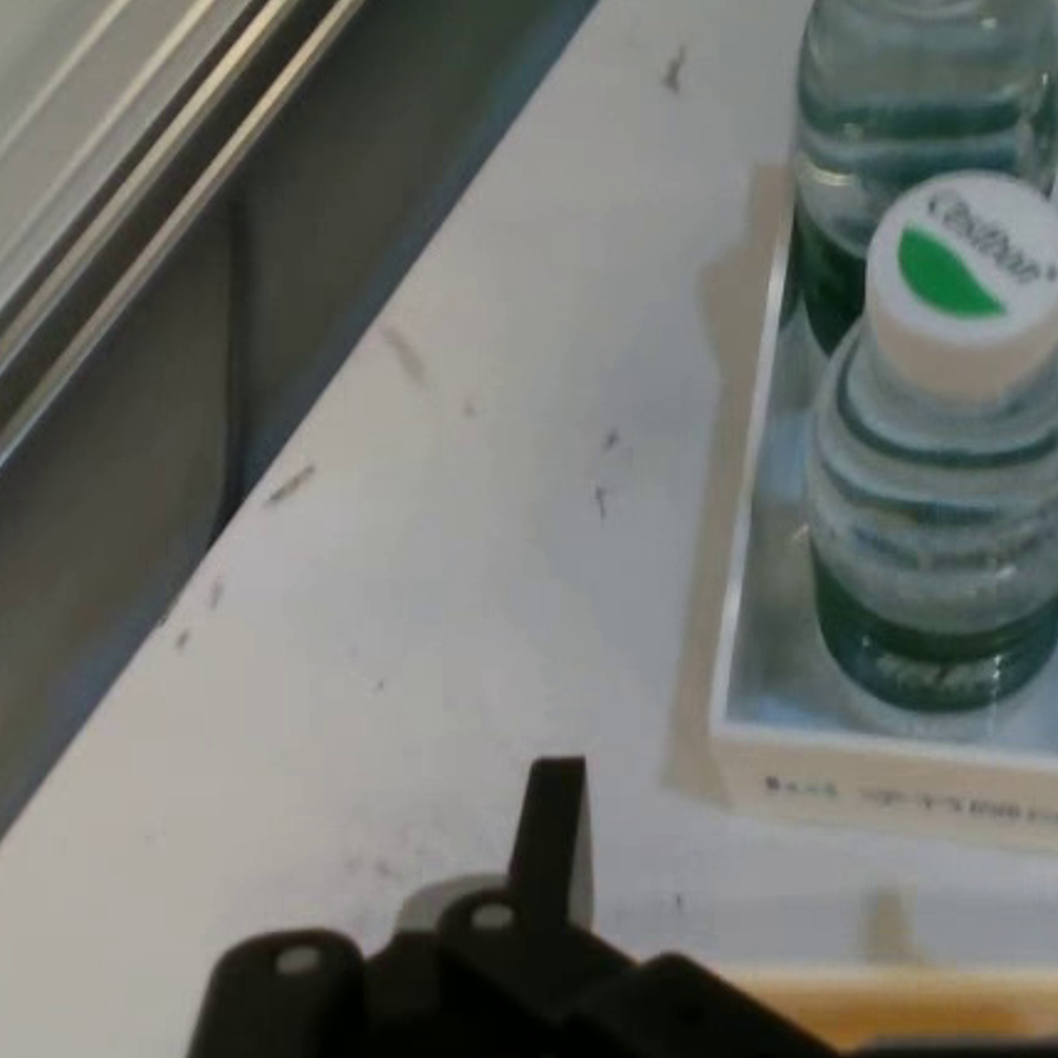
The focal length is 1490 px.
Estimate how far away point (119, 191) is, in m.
0.541
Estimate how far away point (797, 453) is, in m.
0.425
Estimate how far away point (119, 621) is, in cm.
78.4
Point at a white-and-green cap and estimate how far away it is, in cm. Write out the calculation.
Position in the image: (972, 255)
Opposite edges: (970, 174), (970, 401)
Span in pixels = 401 - 174 = 227 px
True span ≈ 3.6 cm
Distance from the camera = focal length * true span / span in pixels = 1490 * 3.6 / 227 = 23.6 cm
